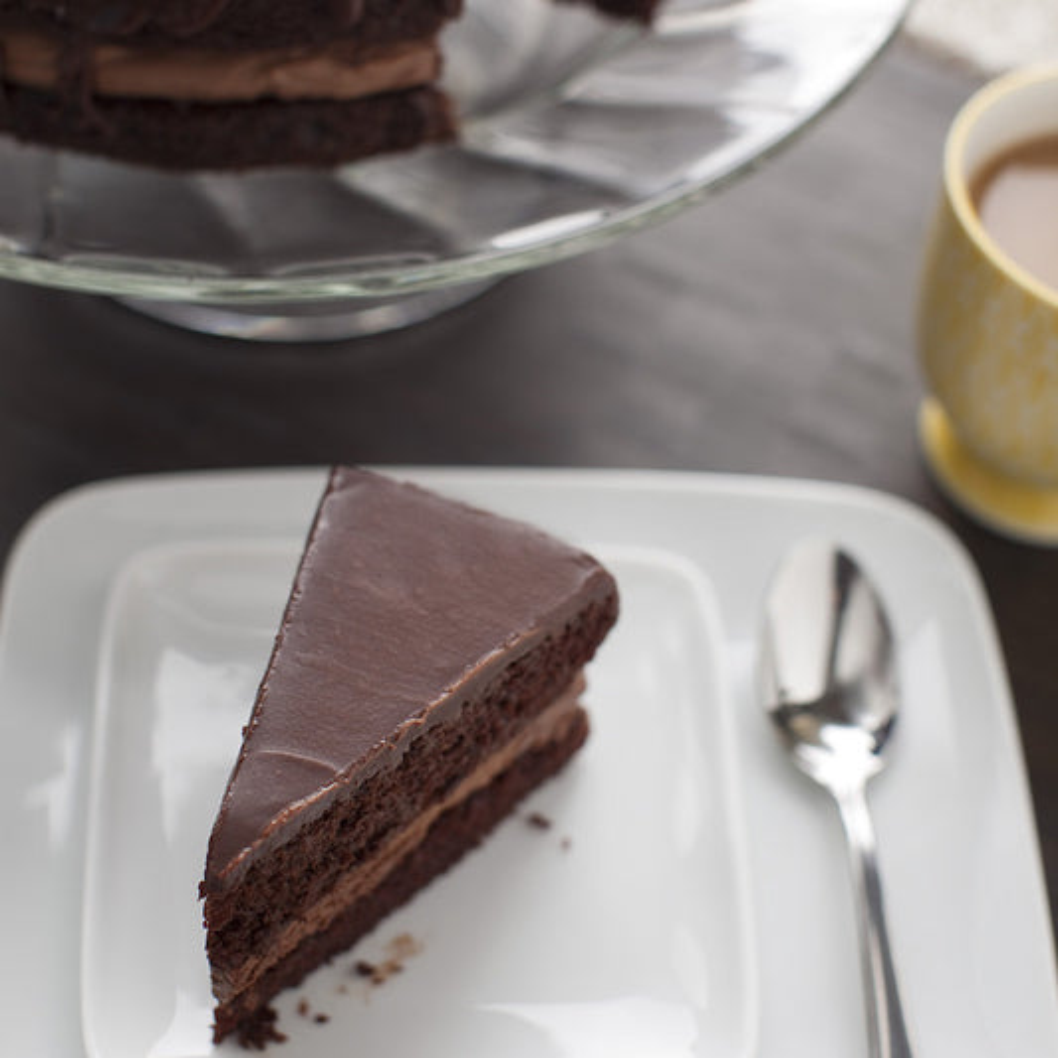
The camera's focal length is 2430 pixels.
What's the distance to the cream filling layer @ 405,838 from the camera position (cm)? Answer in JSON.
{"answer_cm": 47.0}
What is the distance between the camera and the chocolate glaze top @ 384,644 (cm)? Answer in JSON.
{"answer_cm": 44.6}
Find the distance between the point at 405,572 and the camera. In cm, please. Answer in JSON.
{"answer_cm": 45.7}
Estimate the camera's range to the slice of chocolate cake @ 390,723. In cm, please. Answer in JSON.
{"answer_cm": 43.8}
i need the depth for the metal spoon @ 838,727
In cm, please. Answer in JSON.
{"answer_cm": 49.0}
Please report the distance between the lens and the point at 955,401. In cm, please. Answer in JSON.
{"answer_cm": 52.4}
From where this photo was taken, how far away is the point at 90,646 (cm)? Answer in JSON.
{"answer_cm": 49.3}
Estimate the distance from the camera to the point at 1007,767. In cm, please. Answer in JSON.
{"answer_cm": 48.8}
